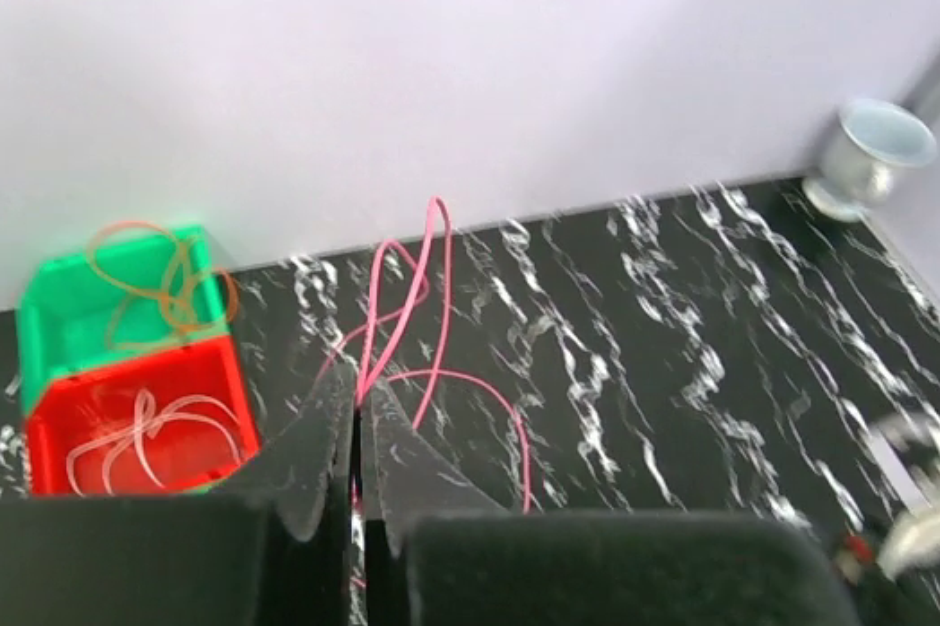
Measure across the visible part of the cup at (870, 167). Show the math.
Actual size ~ 8.0 cm
Opposite edges: (838, 127), (890, 191)
Apparent size = sqrt((890 - 838)**2 + (191 - 127)**2) = 82 px
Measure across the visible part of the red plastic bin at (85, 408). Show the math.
Actual size ~ 17.8 cm
Opposite edges: (30, 458), (247, 401)
Apparent size = sqrt((247 - 30)**2 + (458 - 401)**2) = 224 px
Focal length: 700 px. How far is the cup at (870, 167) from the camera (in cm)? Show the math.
Depth = focal length * actual size / apparent size = 700 * 8.0 / 82 = 68.3 cm
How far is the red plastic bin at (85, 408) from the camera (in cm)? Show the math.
Depth = focal length * actual size / apparent size = 700 * 17.8 / 224 = 55.6 cm
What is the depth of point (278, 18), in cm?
48.4
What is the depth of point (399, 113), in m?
0.583
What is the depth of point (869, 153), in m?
0.676
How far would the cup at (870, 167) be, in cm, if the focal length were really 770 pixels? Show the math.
Depth = focal length * actual size / apparent size = 770 * 8.0 / 82 = 75.1 cm
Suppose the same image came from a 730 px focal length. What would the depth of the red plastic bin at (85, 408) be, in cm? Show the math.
Depth = focal length * actual size / apparent size = 730 * 17.8 / 224 = 58.0 cm
